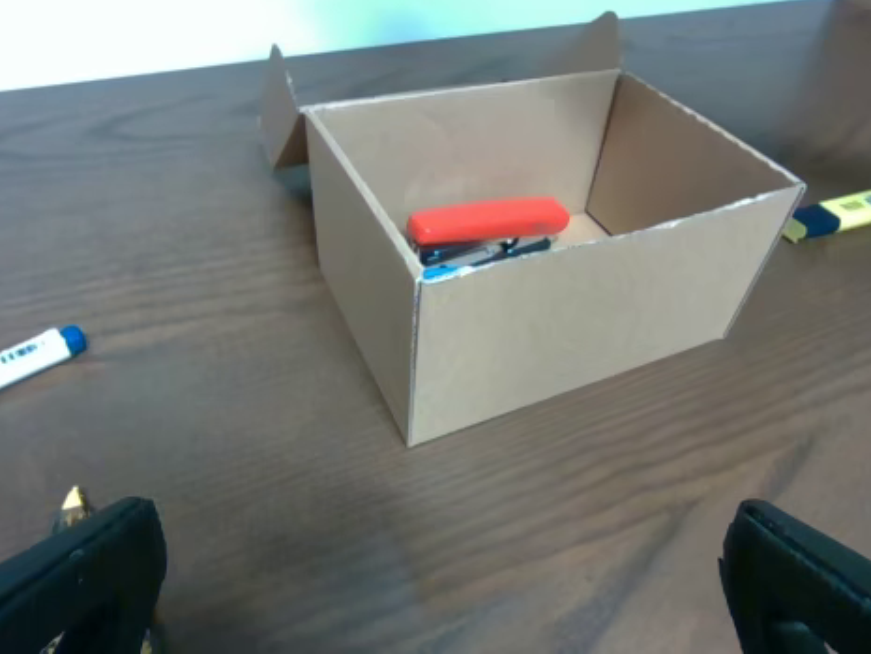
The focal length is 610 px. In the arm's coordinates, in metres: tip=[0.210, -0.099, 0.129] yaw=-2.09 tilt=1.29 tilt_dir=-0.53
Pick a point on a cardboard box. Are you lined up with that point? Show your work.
Cardboard box: pixel (491, 338)
Where the gripper would land if lowered straight down: below the picture
Error right in the picture ≈ 0.027 m
Error up in the picture ≈ 0.125 m
Picture right, in the arm's axes = (cos(yaw), sin(yaw)) = (cos(-2.09), sin(-2.09)) = (-0.496, -0.868)
Picture up, in the arm's axes = (-sin(yaw), cos(yaw)) = (0.868, -0.496)
Move = error right × picture right + error up × picture up = 0.027 × (-0.496, -0.868) + 0.125 × (0.868, -0.496) = (0.095, -0.085) m
New position = tip + move = (0.210, -0.099) + (0.095, -0.085) = (0.305, -0.184) m
Distance to move = √(0.095² + (-0.085)²) = 0.127 m
Lined up (within 0.02 m)? 0.127 ≥ 0.02, so no
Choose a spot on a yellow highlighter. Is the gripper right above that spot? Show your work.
Yellow highlighter: pixel (849, 212)
Where the gripper would land if lowered straight down: below the picture
Error right in the picture ≈ 0.290 m
Error up in the picture ≈ 0.310 m
Picture right, in the arm's axes = (cos(yaw), sin(yaw)) = (cos(-2.09), sin(-2.09)) = (-0.496, -0.868)
Picture up, in the arm's axes = (-sin(yaw), cos(yaw)) = (0.868, -0.496)
Move = error right × picture right + error up × picture up = 0.290 × (-0.496, -0.868) + 0.310 × (0.868, -0.496) = (0.125, -0.405) m
New position = tip + move = (0.210, -0.099) + (0.125, -0.405) = (0.335, -0.504) m
Distance to move = √(0.125² + (-0.405)²) = 0.424 m
Lined up (within 0.02 m)? 0.424 ≥ 0.02, so no
